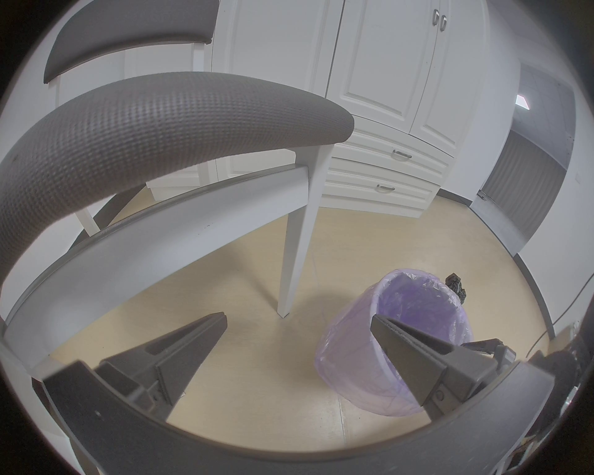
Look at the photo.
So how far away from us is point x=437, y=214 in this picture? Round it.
Estimated at 105 centimeters.
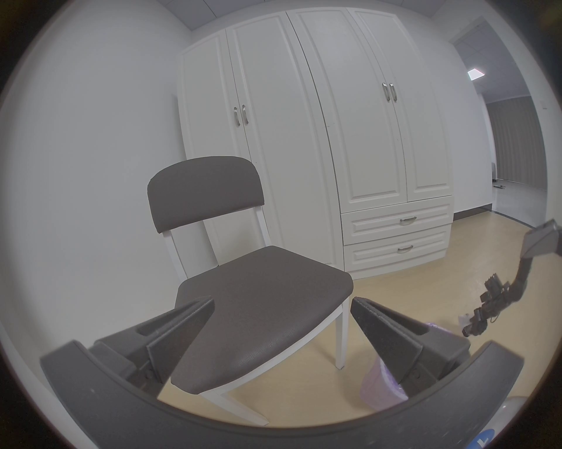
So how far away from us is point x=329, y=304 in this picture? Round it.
Estimated at 25 centimeters.
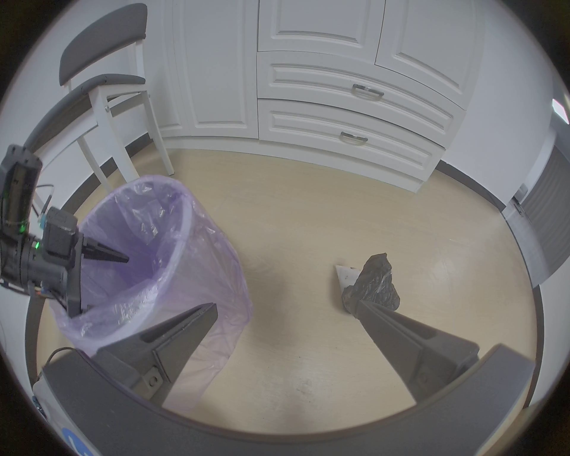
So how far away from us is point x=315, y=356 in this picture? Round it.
Estimated at 25 centimeters.
